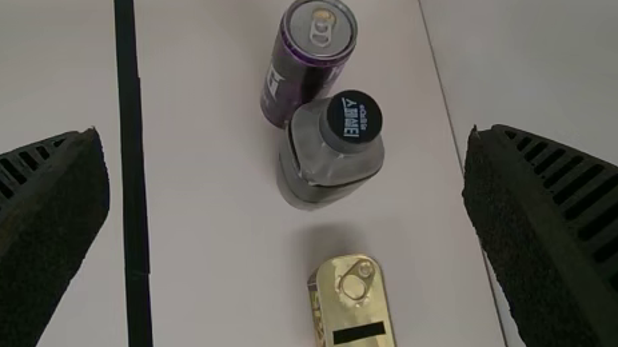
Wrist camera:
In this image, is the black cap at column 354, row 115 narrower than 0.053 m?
yes

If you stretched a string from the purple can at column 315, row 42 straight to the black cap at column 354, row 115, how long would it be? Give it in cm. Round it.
Around 6 cm, point to point.

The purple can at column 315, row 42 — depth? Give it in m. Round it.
Roughly 0.37 m.

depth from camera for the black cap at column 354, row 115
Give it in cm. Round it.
34 cm, roughly.

